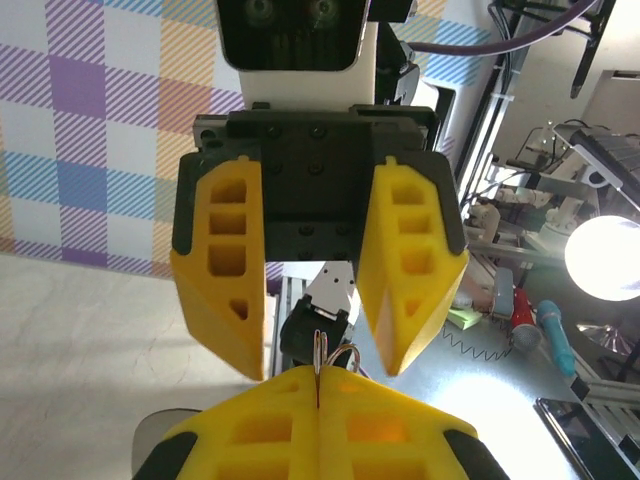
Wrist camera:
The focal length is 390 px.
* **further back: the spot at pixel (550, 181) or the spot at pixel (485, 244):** the spot at pixel (485, 244)
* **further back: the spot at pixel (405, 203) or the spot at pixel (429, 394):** the spot at pixel (429, 394)
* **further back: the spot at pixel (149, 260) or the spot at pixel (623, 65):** the spot at pixel (623, 65)
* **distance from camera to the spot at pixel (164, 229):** 30.2 in
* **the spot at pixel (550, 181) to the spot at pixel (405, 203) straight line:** 28.3 in
